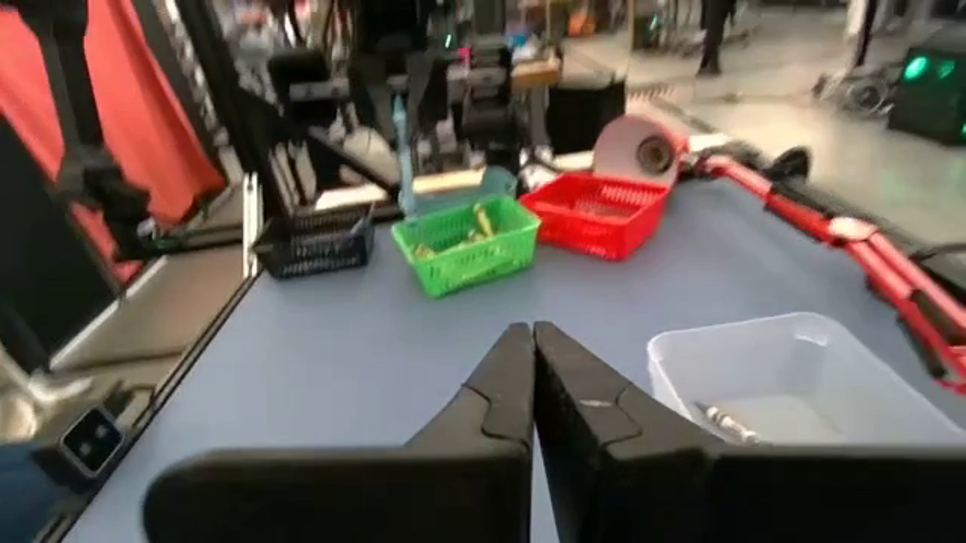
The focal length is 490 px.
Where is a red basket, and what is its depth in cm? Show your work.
Position in the image: (615, 228)
Edges: (523, 204), (657, 226)
Size in the image = √((657 − 523)² + (226 − 204)²) = 136 px
Actual size ≈ 15.8 cm
Distance = focal length × actual size / size in the image = 490 × 15.8 / 136 = 56.9 cm
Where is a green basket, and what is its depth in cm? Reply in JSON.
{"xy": [458, 269], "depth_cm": 53.2}
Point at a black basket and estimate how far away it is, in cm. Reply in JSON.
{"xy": [317, 242], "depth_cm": 61.1}
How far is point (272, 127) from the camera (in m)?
0.71
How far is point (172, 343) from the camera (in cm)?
207.8
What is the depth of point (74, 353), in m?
2.13
